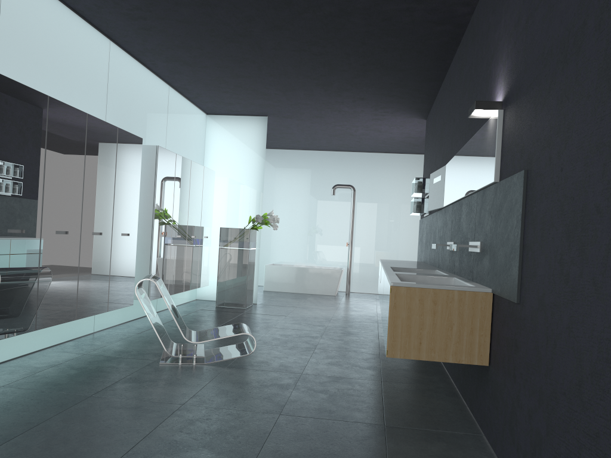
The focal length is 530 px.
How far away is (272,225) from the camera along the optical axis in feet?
32.3

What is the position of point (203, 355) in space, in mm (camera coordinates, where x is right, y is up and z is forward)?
(-1074, -1203, 5551)

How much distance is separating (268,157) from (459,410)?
1095 centimetres

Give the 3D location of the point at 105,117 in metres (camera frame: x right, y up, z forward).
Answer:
(-2.57, 1.58, 6.79)

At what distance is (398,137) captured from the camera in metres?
12.0

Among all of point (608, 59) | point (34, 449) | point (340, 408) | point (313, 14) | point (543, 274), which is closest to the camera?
point (608, 59)

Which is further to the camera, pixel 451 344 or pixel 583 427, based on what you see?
pixel 451 344

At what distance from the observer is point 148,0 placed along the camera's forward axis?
5.58 meters

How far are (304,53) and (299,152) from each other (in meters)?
7.46

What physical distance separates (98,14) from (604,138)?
18.8 ft

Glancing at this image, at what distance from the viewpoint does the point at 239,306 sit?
984 centimetres

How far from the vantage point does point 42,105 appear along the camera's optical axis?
192 inches

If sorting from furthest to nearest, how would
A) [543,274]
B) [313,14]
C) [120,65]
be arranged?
1. [120,65]
2. [313,14]
3. [543,274]

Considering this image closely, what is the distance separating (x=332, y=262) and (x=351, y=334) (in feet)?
21.5

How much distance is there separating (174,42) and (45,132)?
8.18 feet

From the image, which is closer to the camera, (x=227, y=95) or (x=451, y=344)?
(x=451, y=344)

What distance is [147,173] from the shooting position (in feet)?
24.7

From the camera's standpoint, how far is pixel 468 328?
384 cm

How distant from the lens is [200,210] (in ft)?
31.2

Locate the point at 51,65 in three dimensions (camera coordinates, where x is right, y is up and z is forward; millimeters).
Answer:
(-2701, 1854, 5614)

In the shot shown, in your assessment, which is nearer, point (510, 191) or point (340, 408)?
point (510, 191)

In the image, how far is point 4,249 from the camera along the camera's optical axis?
4488mm

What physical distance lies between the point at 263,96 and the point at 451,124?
12.3 feet
